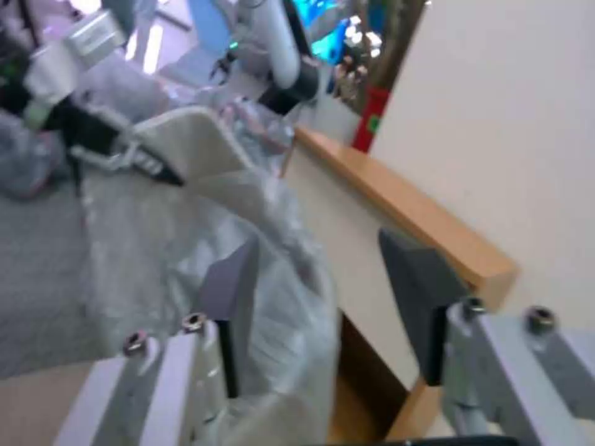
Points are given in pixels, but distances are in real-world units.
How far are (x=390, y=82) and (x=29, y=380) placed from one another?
1302 mm

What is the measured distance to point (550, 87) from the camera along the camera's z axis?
61.3cm

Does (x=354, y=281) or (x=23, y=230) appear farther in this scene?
(x=23, y=230)

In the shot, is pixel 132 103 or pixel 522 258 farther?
pixel 132 103

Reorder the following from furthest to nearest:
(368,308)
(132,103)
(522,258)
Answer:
(132,103) → (522,258) → (368,308)

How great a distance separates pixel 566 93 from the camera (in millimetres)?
596

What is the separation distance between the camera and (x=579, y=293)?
0.577 meters

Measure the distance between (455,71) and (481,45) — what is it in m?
0.065

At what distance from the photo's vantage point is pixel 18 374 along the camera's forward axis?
50.2cm

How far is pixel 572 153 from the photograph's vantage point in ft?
1.927

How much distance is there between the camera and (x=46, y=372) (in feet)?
1.704

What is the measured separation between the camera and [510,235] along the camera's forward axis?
25.81 inches

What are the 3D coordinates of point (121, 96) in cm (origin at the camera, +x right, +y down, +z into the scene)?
(-49.6, -27.5, 84.8)

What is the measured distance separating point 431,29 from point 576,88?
33.4 centimetres

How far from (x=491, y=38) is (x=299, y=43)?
1.112 m

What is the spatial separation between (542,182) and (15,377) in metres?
1.013

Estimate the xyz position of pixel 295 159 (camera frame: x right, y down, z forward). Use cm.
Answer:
(-0.2, -10.2, 61.3)

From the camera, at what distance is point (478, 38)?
706mm

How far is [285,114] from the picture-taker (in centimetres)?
178.5

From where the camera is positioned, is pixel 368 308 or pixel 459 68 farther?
pixel 459 68

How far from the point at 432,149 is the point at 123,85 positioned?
85.8 centimetres

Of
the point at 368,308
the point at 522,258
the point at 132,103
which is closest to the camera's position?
the point at 368,308

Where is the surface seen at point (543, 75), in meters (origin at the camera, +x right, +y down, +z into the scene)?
(0.515, -0.237, 0.620)
